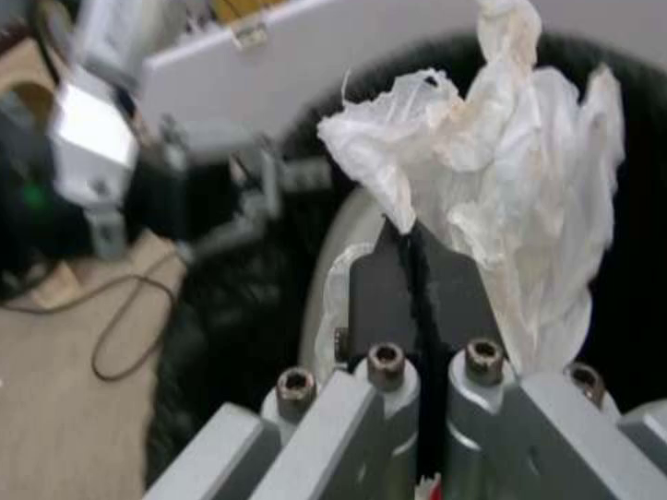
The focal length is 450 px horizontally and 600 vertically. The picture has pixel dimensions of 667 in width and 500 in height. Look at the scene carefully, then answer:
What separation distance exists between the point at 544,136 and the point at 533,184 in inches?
0.51

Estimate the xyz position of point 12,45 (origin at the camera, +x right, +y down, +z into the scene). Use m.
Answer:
(-0.807, -0.388, 1.195)

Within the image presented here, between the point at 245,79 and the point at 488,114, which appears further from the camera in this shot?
the point at 245,79

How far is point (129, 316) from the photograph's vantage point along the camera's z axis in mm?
1095

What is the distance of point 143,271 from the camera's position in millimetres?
1185

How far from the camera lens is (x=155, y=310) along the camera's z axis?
3.496 feet

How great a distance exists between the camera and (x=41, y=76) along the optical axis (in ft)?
3.989

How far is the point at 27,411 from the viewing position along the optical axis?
1.015 m

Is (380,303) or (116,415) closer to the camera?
(380,303)

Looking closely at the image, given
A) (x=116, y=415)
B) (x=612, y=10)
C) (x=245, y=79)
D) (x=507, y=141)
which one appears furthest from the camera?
(x=116, y=415)

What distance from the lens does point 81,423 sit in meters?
0.920

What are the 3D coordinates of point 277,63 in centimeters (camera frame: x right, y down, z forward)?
(-7.0, -18.0, 58.3)

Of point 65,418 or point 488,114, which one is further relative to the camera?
point 65,418

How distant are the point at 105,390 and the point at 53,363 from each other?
9.24 inches

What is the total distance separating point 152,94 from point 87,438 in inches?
21.06

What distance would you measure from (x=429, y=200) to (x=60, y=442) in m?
0.988

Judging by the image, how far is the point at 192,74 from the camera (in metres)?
0.624

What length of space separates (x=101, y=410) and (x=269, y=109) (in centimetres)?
61.1

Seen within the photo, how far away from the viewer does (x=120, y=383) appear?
949 mm

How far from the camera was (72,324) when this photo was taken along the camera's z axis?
3.829ft

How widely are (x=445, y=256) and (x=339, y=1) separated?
0.460 m

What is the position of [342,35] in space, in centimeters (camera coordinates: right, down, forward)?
(1.3, -19.5, 54.5)

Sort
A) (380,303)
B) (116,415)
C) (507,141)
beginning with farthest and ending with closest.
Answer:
(116,415), (507,141), (380,303)
